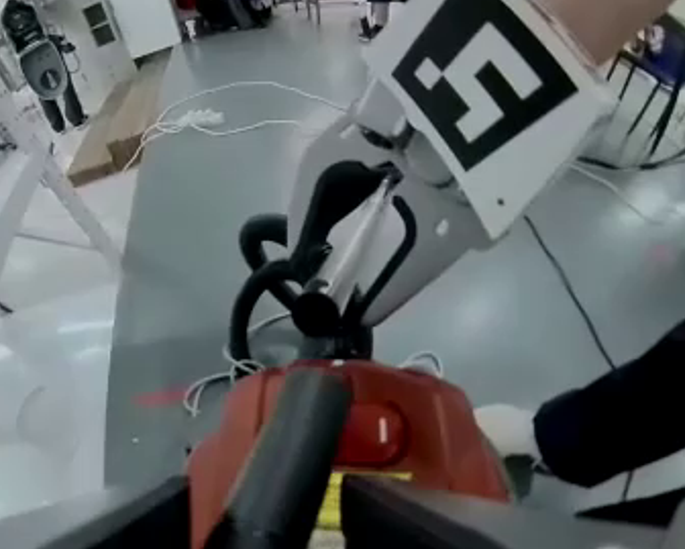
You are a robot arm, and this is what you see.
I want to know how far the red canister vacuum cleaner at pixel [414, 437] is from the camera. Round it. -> Roughly 15 centimetres from the viewpoint.
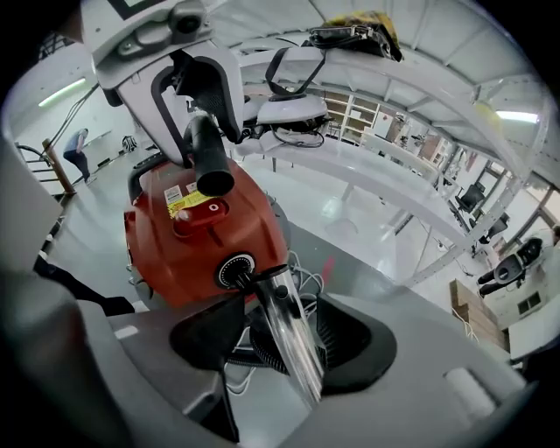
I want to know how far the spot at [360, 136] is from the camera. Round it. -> Roughly 377 centimetres from the viewpoint.
